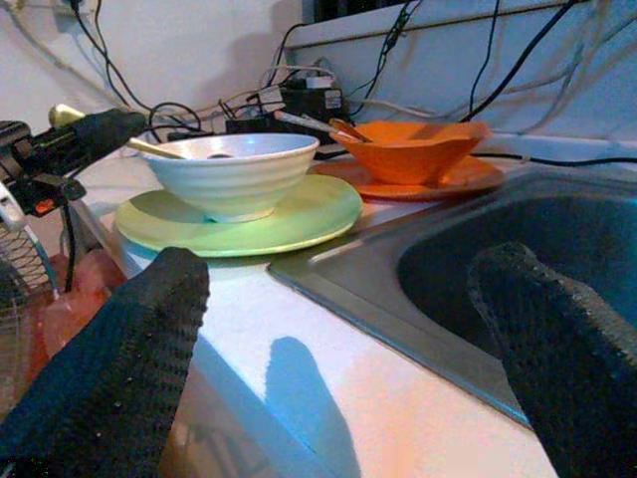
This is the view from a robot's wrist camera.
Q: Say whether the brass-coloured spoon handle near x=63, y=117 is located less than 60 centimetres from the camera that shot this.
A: Yep
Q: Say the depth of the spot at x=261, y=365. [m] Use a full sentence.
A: Looking through the camera, the spot at x=261, y=365 is about 0.188 metres away.
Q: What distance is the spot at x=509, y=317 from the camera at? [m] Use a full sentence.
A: The camera sees the spot at x=509, y=317 at a depth of 0.084 metres.
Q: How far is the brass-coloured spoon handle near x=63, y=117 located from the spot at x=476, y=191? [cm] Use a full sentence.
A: The brass-coloured spoon handle near x=63, y=117 and the spot at x=476, y=191 sit about 35.5 centimetres from each other.
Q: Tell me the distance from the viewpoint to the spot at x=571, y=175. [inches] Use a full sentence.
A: Measured from the camera, the spot at x=571, y=175 is 18.6 inches away.
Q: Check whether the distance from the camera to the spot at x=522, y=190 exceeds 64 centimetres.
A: Nope
